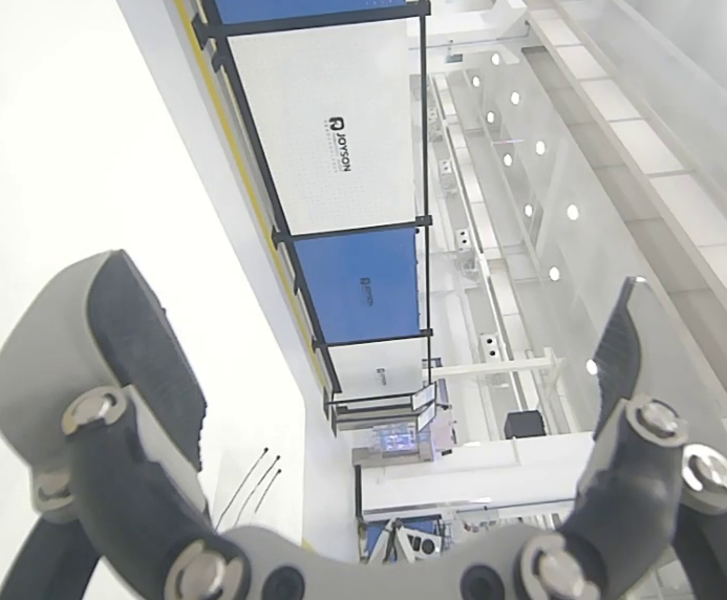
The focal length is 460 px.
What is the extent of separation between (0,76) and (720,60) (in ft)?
13.120

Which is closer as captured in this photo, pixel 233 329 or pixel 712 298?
pixel 233 329

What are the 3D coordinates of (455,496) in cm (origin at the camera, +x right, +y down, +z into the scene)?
(63.9, 128.7, 345.5)

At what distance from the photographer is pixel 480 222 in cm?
528.0

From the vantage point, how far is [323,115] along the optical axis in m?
1.879

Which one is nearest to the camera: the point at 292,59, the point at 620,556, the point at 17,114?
the point at 620,556

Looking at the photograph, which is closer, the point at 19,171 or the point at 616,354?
the point at 616,354

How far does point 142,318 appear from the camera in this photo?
9.8 cm

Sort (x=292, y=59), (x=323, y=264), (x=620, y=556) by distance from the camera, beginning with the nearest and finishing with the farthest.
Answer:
1. (x=620, y=556)
2. (x=292, y=59)
3. (x=323, y=264)

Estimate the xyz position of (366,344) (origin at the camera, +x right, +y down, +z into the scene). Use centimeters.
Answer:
(2.7, 26.2, 327.9)

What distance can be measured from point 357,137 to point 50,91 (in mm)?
1786

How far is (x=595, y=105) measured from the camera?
3.782 meters

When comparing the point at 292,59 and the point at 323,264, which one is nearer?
the point at 292,59

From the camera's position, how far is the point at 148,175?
0.406 meters

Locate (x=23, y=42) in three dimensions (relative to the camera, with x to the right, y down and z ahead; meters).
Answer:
(-0.198, -0.152, 0.254)

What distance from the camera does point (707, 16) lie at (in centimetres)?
285.6

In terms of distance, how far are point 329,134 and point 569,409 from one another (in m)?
3.547

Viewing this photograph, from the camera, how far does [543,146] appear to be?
4.672 m

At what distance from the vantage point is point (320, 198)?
88.47 inches

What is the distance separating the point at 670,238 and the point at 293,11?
11.266 feet

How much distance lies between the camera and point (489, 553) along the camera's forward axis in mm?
67

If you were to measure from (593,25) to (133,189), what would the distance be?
4966mm

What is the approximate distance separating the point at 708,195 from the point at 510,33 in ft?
8.637
